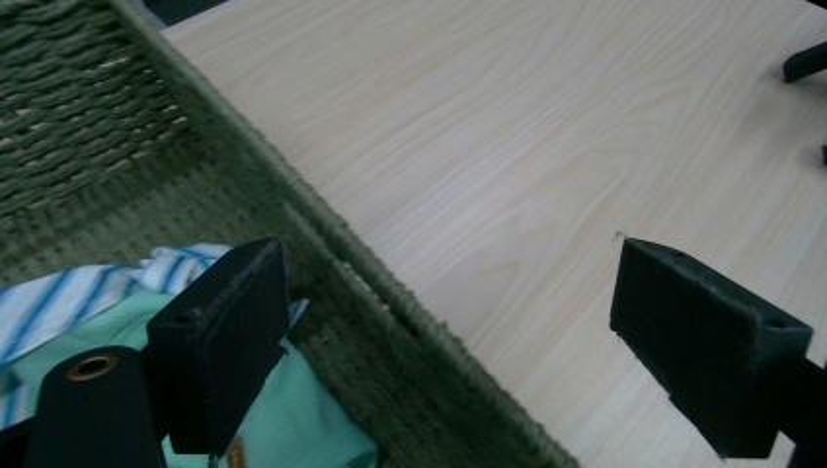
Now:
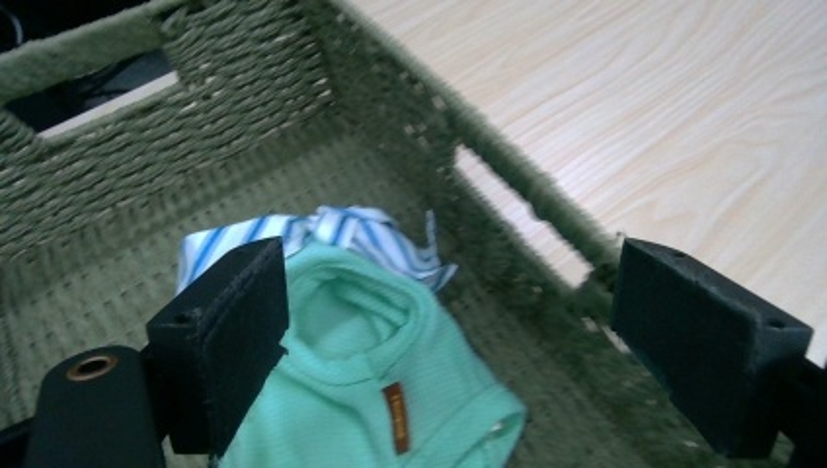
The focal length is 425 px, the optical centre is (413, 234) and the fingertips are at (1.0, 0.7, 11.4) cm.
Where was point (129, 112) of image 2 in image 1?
out of view
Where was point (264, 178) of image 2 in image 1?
[111, 215]
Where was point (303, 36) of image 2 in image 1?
[136, 61]
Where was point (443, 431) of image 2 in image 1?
out of view
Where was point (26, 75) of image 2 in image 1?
out of view
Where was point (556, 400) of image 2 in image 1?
[414, 432]
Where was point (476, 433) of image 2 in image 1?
out of view
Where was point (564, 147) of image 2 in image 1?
[435, 163]
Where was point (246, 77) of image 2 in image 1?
[72, 107]
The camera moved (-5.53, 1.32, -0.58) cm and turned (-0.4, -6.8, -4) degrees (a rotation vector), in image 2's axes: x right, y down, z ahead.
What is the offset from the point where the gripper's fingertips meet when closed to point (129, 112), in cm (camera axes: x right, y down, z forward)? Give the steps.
Match in image 1: out of view, so can't triangulate
Estimated depth ≈ 24.8 cm
Right of the camera ≈ -16.8 cm
Down from the camera ≈ -7.2 cm
From the fingertips = (right, down, depth) - fingertips = (-16.8, -7.2, 24.8) - (1.0, 0.7, 11.4) = (-17.8, -7.9, 13.4) cm
Would the fingertips close on that exact spot? no
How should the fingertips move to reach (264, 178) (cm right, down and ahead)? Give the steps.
Match in image 1: (111, 215)
Lens distortion: small
Corrected for the turn = (111, 215) rotated by (0.4, 6.8, 4) degrees = (183, 196)
Shift in x = 183 - 264 = -81 px
Pixels from centre = 183 - 413 = -230 px
Depth = (focal length * move right - pixels from centre * move ahead) / shift = (425 * (-5.53) - (-230) * (-0.58)) / (-81) = (-2350.25 - 133.4) / (-81) = -2483.65 / (-81) = 30.7 cm
Right of the camera = (x - centre x) * depth / focal length = (264 - 413) * 30.7 / 425 = -10.8 cm
Down from the camera = (y - centre y) * depth / focal length = (178 - 234) * 30.7 / 425 = -4.0 cm
From the fingertips = (right, down, depth) - fingertips = (-10.8, -4.0, 30.7) - (1.0, 0.7, 11.4) = (-11.8, -4.7, 19.3) cm
Would the fingertips close on that exact spot? no
